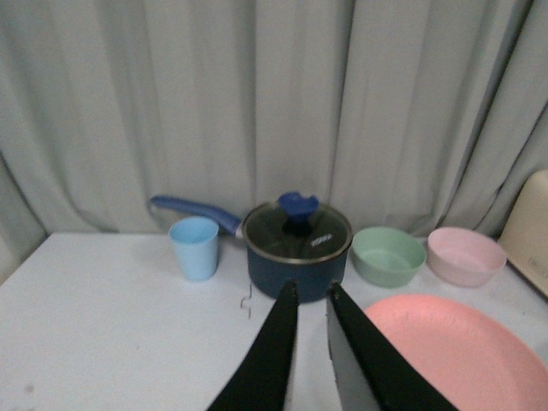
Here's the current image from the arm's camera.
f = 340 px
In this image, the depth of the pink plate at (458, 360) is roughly 427 mm.
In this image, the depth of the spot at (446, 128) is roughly 526 mm.
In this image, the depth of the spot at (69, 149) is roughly 540 mm.
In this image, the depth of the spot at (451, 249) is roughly 614 mm.
